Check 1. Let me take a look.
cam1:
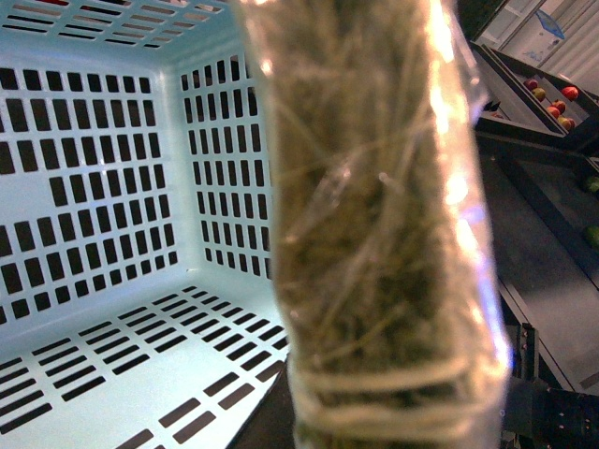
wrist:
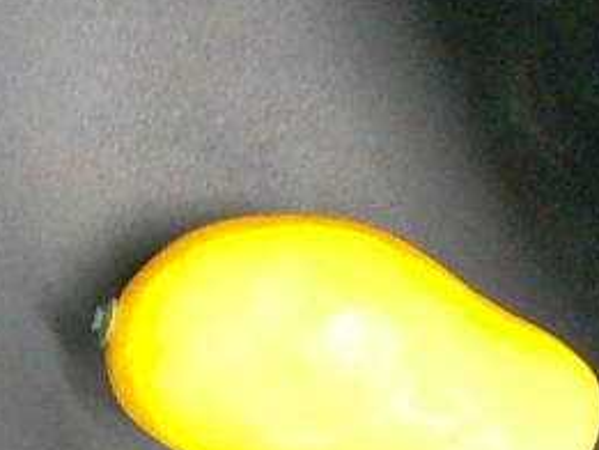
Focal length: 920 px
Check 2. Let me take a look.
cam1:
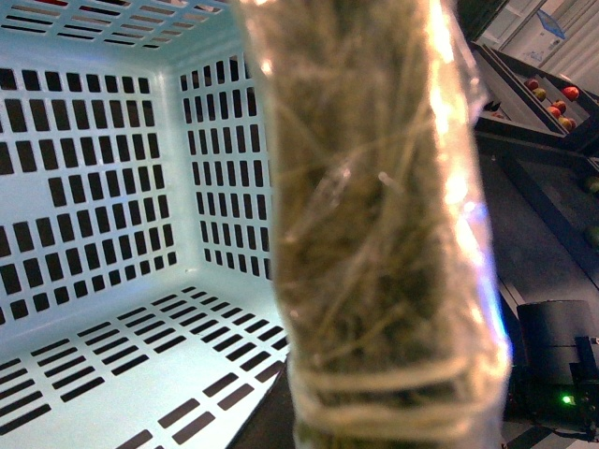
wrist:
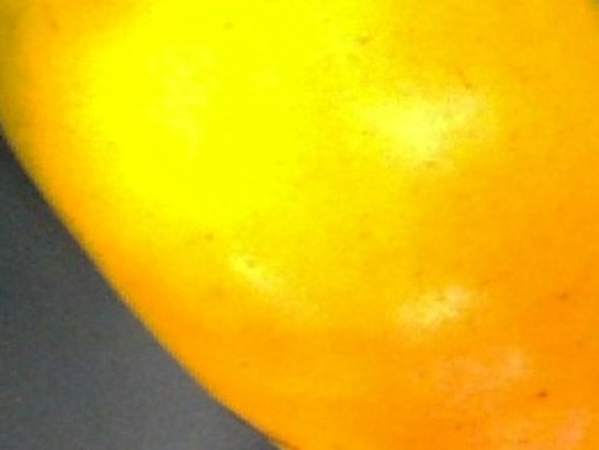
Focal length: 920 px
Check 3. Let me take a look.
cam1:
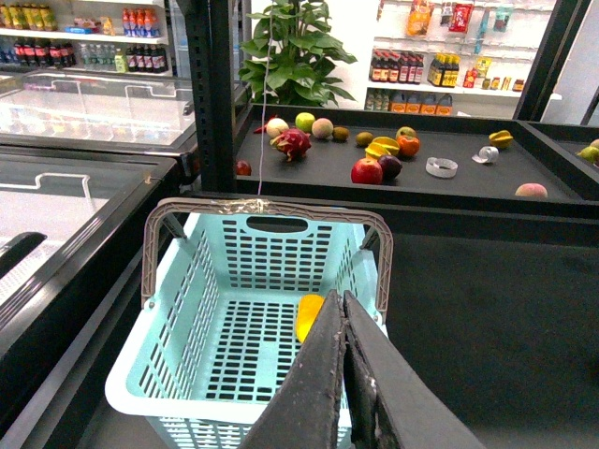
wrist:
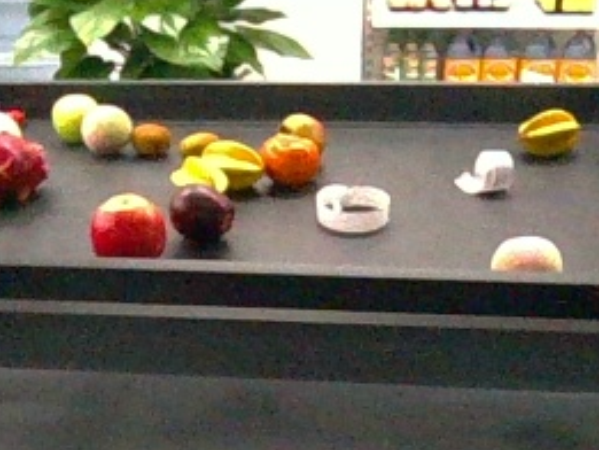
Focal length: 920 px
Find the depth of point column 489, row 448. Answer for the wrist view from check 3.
It's about 31.1 inches away.
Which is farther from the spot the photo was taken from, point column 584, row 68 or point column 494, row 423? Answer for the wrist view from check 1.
Point column 584, row 68 is deeper.
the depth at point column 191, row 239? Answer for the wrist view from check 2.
Its depth is about 3.4 inches.
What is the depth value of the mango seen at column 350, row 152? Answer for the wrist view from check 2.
Depth: 3.3 inches.
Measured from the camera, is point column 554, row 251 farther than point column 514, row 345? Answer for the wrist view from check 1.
yes
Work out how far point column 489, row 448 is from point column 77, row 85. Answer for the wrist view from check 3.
About 46.6 inches apart.
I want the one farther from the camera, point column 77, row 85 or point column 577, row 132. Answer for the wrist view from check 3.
Point column 77, row 85 is deeper.
